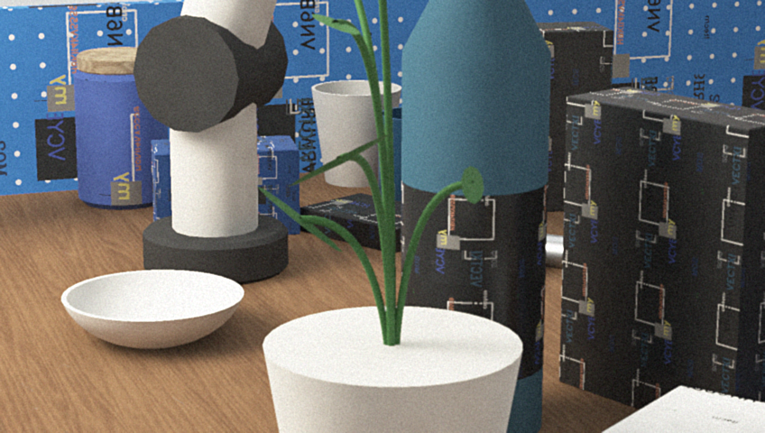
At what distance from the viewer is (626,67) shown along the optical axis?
1992 millimetres

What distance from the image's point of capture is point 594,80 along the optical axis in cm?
162.4

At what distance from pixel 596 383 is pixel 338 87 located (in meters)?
0.70

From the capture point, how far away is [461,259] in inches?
40.95

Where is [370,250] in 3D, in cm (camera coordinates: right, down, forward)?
(-1.0, 2.9, 151.2)

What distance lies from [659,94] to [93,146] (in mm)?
661

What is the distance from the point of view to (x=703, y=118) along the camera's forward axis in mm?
1064

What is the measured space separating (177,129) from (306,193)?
0.35m

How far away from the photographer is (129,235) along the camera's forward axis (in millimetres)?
1557

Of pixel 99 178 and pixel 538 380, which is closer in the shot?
pixel 538 380

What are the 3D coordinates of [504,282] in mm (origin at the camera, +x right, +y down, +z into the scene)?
(72, 39, 1046)

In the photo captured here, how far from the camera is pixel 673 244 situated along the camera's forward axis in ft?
3.57

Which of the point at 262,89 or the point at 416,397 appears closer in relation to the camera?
the point at 416,397

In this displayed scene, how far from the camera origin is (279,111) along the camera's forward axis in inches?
73.31

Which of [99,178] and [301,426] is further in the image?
[99,178]

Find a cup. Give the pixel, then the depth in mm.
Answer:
[348, 127], 1722 mm

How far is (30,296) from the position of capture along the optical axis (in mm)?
1376

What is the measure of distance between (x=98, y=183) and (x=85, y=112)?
0.07m
